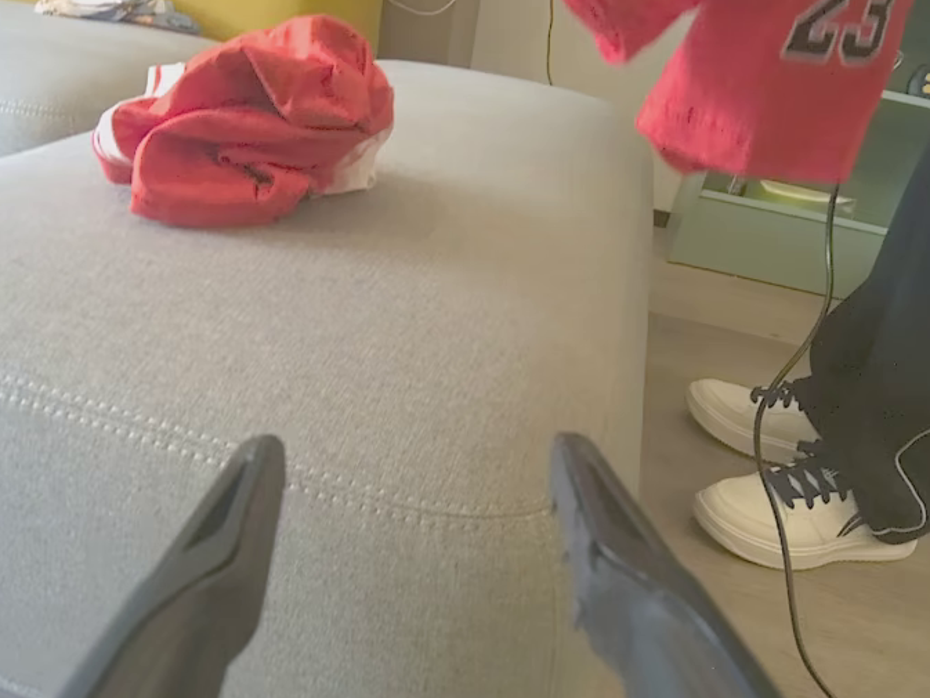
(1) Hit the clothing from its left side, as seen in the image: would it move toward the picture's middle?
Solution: yes
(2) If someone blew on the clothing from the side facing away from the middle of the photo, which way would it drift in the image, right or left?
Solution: right
